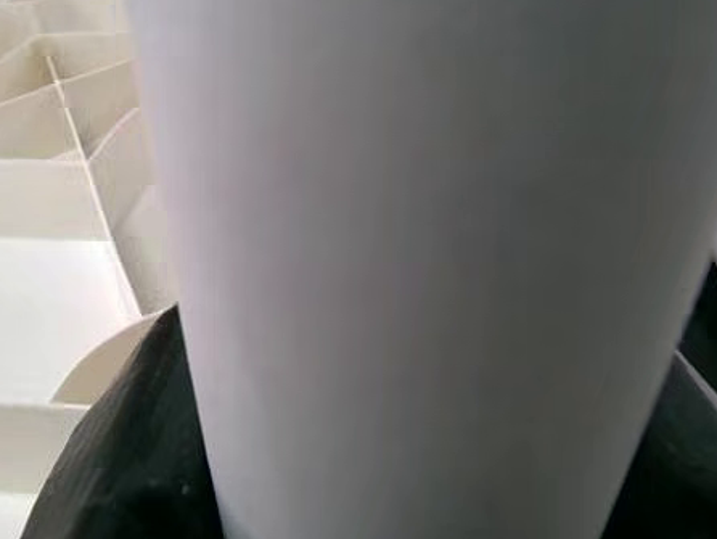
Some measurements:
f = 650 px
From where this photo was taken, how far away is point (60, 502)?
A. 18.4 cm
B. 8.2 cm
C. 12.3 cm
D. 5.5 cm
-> D
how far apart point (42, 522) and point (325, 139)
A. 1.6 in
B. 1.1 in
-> A
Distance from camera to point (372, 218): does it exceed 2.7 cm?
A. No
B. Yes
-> B
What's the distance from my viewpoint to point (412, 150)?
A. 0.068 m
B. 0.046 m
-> B
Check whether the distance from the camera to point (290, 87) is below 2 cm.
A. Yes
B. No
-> B
